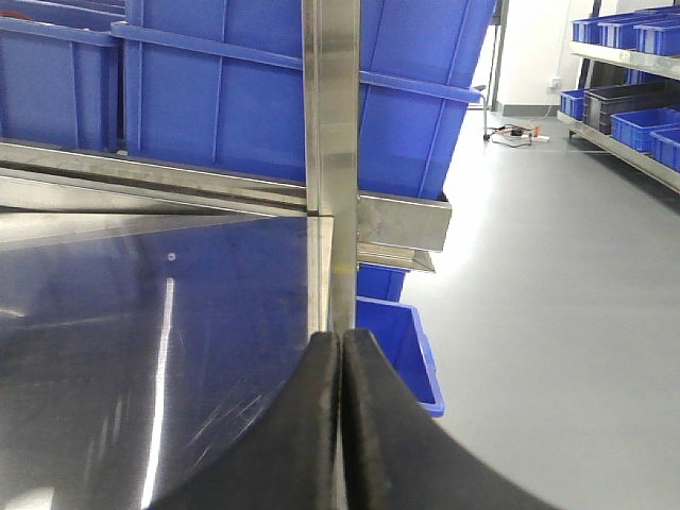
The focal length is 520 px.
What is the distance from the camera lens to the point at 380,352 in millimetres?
105

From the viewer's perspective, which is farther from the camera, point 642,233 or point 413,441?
point 642,233

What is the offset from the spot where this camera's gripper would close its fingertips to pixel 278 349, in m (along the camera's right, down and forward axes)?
(-0.045, 0.055, 0.284)

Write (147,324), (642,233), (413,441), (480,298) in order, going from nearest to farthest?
1. (413,441)
2. (147,324)
3. (480,298)
4. (642,233)

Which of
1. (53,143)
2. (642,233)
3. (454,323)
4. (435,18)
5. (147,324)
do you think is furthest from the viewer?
(642,233)

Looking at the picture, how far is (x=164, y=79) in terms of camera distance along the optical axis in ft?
2.275

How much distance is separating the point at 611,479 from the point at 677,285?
1216 mm

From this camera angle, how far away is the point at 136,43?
0.672 meters

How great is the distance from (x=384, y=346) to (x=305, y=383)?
4.137 ft

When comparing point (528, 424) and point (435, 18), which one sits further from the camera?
point (528, 424)

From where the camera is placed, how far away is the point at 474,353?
5.682 feet

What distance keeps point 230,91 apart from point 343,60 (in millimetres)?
184

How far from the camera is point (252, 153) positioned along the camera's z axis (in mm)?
734

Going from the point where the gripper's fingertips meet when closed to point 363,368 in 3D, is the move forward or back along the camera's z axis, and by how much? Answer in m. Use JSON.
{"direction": "back", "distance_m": 0.023}

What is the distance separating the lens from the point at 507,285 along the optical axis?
85.15 inches

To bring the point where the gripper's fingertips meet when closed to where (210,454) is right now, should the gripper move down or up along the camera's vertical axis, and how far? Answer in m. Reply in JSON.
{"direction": "down", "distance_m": 0.096}

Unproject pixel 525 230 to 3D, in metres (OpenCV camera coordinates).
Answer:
(0.955, -0.042, 2.688)

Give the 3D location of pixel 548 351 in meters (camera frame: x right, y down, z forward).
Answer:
(0.696, 0.373, 1.746)

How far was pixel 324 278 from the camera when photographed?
512mm

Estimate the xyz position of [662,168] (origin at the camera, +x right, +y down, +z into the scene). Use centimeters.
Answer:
(182.2, -39.3, 297.5)

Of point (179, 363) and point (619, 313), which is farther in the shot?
point (619, 313)

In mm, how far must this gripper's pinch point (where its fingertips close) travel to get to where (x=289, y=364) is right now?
274

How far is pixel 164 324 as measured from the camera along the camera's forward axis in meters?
0.432

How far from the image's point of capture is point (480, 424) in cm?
144.2

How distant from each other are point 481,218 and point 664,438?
1582 mm

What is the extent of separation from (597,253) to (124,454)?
2.508m

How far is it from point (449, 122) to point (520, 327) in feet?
4.404
